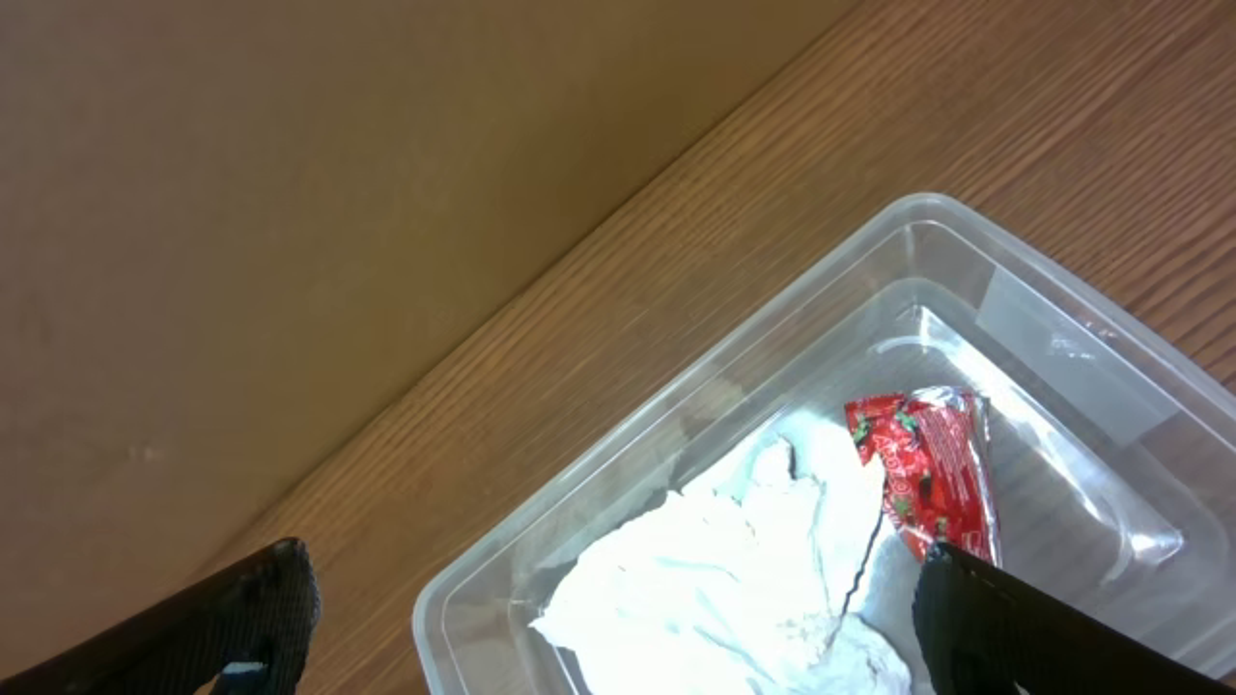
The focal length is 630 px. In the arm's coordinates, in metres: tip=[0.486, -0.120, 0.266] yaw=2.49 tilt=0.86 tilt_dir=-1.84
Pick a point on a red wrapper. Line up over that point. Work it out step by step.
Red wrapper: at (920, 427)
Spot straight below the gripper: (809, 578)
Error right in the image ≈ 0.059 m
Error up in the image ≈ 0.071 m
Image right, in the arm's axes = (cos(yaw), sin(yaw)) = (cos(2.49), sin(2.49)) = (-0.795, 0.606)
Image up, in the arm's axes = (-sin(yaw), cos(yaw)) = (-0.606, -0.795)
Move = error right · image right + error up · image up = 0.059 · (-0.795, 0.606) + 0.071 · (-0.606, -0.795) = (-0.090, -0.021) m
Target = tip + move = (0.486, -0.120) + (-0.090, -0.021) = (0.396, -0.141) m
Distance to move = √((-0.090)² + (-0.021)²) = 0.092 m
Lined up already (within 0.02 m)? 0.092 ≥ 0.02, so no
